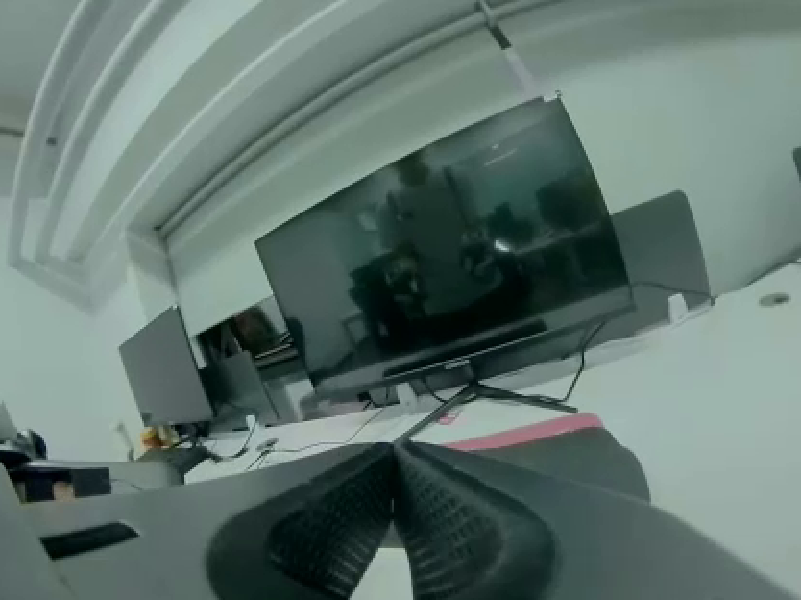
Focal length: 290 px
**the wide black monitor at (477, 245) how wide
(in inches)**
14.5 in

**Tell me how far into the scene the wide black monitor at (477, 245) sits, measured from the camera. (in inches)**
17.9 in

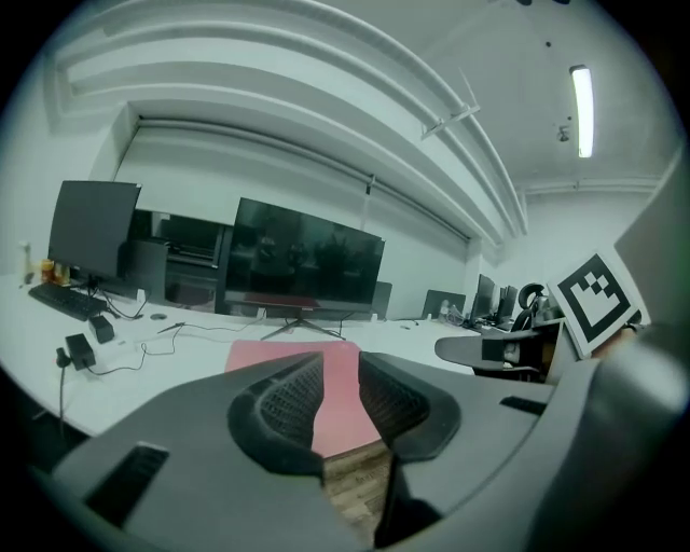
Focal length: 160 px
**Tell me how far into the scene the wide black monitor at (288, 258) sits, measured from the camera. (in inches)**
22.8 in

